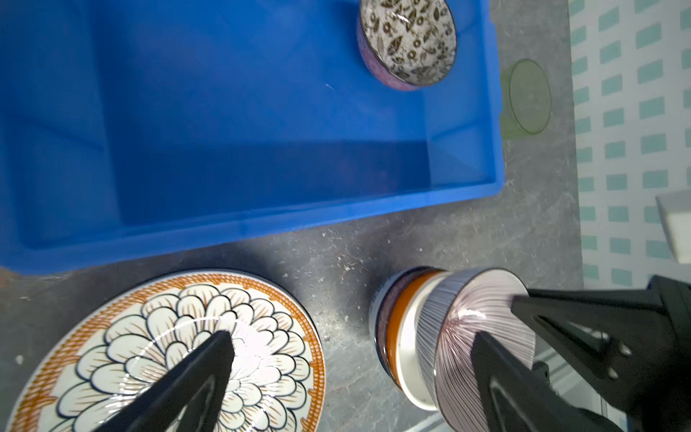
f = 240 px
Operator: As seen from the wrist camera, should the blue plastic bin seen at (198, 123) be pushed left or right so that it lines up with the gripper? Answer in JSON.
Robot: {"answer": "right"}
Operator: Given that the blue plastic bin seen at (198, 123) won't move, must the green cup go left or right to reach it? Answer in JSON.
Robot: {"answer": "left"}
